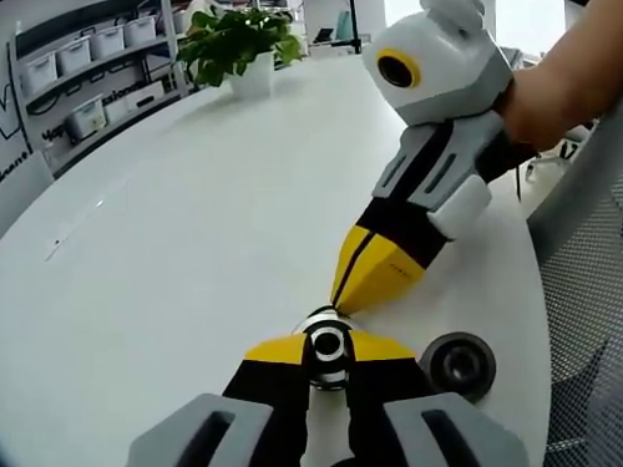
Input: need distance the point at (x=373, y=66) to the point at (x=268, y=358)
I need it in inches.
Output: 6.2 inches
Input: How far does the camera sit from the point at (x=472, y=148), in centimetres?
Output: 10.3 centimetres
